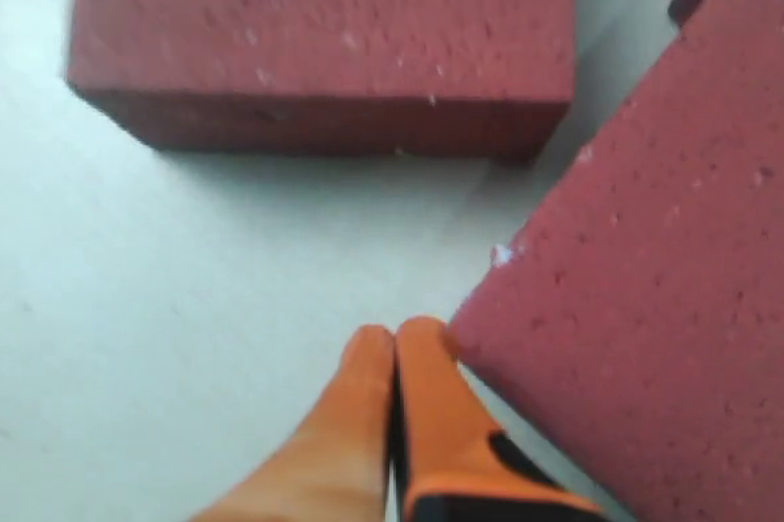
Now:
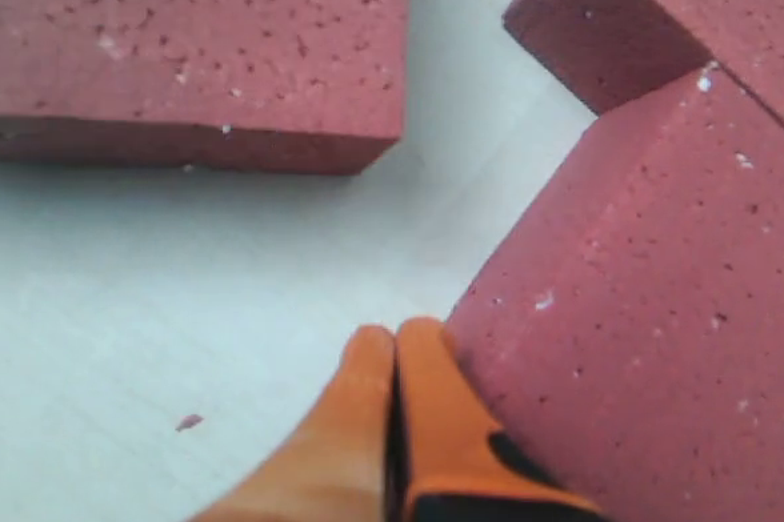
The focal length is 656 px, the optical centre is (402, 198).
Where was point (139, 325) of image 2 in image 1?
[379, 275]
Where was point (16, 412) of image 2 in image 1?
[294, 337]
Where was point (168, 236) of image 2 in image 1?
[399, 206]
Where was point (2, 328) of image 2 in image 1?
[284, 274]
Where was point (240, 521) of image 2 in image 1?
on the gripper
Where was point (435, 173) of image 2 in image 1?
hidden
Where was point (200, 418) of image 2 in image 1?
hidden
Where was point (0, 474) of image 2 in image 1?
[283, 385]
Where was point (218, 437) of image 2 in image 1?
hidden
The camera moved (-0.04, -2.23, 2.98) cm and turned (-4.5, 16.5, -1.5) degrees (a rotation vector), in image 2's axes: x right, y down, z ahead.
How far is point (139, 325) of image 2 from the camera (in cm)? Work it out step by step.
In image 1: (379, 275)
Lens distortion: small
Without the rotation = (379, 275) rotated by (4.5, -16.5, 1.5) degrees = (182, 222)
Disparity in y = 222 - 325 = -103 px
Pixels from centre = 222 - 198 = 24 px
Depth = (focal length · move down - pixels from centre · move ahead) / disparity = (656 · (-2.23) - 24 · 2.98) / (-103) = (-1462.88 - 71.52) / (-103) = -1534.4 / (-103) = 14.9 cm
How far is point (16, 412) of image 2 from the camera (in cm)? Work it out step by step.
In image 1: (294, 337)
Lens distortion: small
Without the rotation = (294, 337) rotated by (4.5, -16.5, 1.5) degrees = (84, 289)
Disparity in y = 289 - 412 = -123 px
Pixels from centre = 289 - 198 = 91 px
Depth = (focal length · move down - pixels from centre · move ahead) / disparity = (656 · (-2.23) - 91 · 2.98) / (-123) = (-1462.88 - 271.18) / (-123) = -1734.06 / (-123) = 14.1 cm
